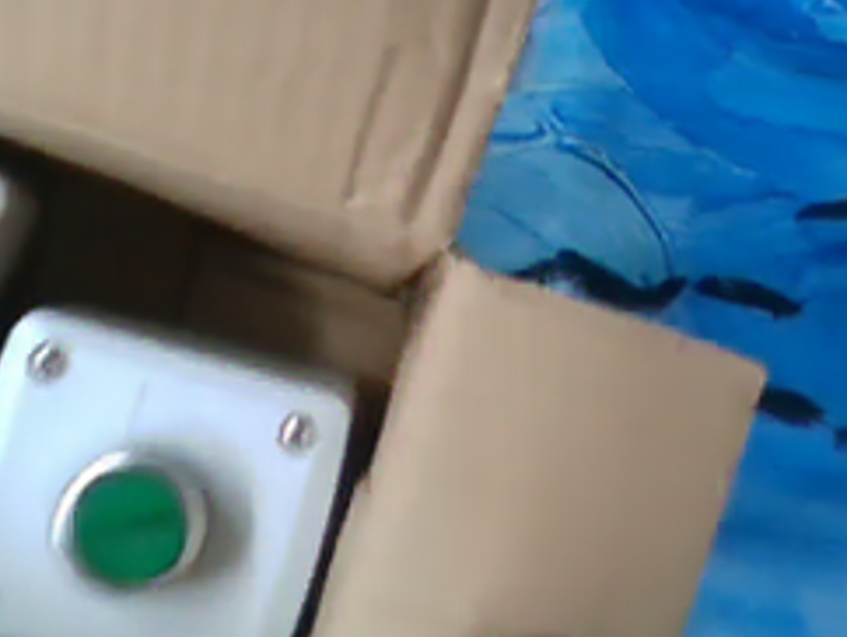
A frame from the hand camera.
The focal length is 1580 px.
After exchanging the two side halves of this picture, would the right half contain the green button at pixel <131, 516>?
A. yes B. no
A.
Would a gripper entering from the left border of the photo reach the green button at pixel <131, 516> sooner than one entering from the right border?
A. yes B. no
A.
